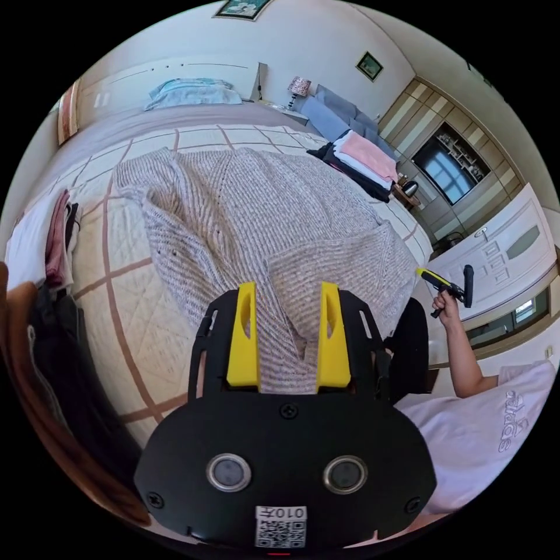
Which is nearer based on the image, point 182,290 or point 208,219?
point 182,290

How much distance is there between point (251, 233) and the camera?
27.9 cm

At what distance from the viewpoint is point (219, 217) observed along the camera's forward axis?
0.841 feet

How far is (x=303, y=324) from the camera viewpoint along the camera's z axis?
0.797ft

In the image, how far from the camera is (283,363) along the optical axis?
20.8cm

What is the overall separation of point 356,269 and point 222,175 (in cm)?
38.7

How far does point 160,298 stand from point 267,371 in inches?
7.06

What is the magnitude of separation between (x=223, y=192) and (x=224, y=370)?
1.161 ft

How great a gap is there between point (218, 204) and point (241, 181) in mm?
102

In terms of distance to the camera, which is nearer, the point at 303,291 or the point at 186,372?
the point at 186,372

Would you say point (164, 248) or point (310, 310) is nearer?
point (164, 248)

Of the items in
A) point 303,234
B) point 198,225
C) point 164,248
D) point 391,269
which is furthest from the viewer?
point 391,269

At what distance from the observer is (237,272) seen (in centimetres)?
23.0

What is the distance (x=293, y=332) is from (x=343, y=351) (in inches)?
6.62

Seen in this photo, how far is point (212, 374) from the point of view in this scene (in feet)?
0.205

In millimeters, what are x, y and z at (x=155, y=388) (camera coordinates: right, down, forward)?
(-164, 133, 147)

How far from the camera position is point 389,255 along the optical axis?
403mm

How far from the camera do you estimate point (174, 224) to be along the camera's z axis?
0.172 m

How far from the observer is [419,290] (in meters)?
1.755

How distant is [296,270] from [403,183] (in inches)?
107.37

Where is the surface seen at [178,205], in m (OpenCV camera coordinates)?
(-0.198, -0.153, 0.253)

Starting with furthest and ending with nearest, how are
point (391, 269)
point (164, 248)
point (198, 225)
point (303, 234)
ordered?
point (391, 269) → point (303, 234) → point (198, 225) → point (164, 248)

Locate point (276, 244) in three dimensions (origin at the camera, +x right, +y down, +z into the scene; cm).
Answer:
(-1.0, -7.5, 28.8)
